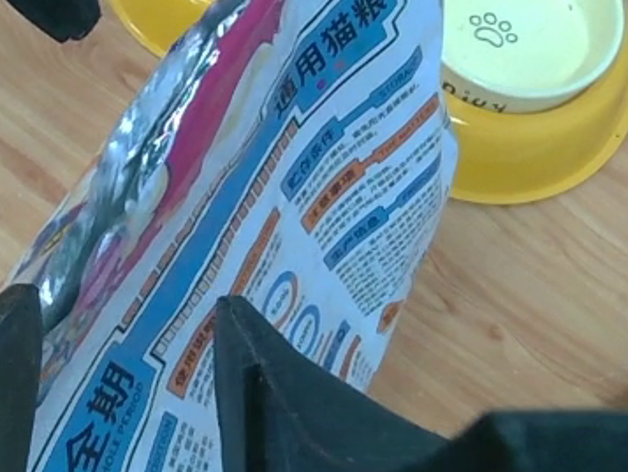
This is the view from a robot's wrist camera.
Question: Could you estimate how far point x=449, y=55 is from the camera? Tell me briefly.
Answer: About 48.8 centimetres from the camera.

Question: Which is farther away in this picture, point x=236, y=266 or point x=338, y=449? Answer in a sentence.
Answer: The more distant is point x=236, y=266.

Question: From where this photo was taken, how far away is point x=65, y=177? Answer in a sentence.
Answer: It's roughly 46.0 centimetres from the lens.

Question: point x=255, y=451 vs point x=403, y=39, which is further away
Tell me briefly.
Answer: Point x=403, y=39, by depth.

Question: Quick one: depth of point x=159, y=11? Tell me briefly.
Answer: Somewhere near 47.6 centimetres.

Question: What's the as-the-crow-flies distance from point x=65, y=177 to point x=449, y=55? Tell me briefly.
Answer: roughly 25.0 centimetres

